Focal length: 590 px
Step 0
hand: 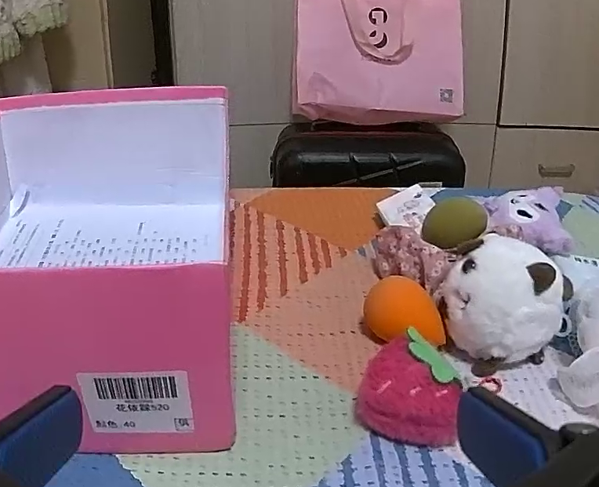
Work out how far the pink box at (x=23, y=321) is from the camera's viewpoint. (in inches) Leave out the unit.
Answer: 8.9
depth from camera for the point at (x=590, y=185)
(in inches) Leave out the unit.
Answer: 52.8
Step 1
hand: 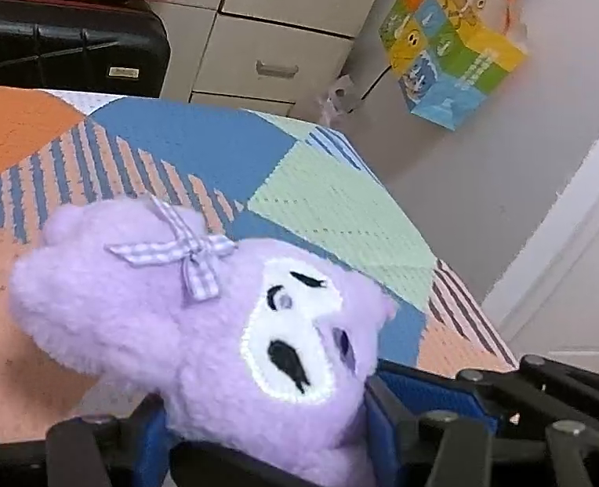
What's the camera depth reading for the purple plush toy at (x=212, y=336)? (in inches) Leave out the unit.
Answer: 5.1
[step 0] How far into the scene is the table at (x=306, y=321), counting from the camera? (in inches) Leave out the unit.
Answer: 14.8
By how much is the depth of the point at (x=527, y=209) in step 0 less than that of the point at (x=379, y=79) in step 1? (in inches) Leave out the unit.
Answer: 30.6
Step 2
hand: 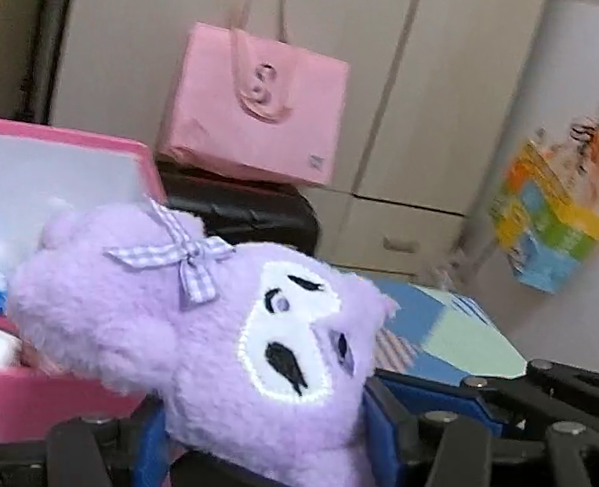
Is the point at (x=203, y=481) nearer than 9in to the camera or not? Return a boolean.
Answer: true
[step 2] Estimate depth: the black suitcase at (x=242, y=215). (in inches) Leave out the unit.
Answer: 41.0
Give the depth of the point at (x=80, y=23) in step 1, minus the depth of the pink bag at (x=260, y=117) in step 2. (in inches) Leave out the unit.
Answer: -11.2
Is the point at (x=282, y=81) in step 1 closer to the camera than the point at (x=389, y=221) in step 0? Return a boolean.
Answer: false
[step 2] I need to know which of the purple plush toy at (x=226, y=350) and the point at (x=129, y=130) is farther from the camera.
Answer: point at (x=129, y=130)
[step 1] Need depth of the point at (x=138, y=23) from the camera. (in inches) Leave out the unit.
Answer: 33.1
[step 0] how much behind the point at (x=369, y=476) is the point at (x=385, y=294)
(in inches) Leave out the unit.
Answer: 3.2
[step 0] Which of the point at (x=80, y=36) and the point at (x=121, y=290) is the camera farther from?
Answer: point at (x=80, y=36)
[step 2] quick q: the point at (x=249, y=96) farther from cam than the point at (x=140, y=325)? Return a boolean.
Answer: true
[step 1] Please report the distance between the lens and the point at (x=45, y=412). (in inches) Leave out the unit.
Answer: 7.7
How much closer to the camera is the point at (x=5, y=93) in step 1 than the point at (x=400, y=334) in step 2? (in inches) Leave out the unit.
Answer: 7.4
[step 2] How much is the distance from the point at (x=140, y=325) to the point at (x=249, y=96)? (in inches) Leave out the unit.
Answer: 38.6
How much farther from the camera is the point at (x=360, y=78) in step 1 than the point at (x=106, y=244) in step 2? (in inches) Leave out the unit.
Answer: 45.0
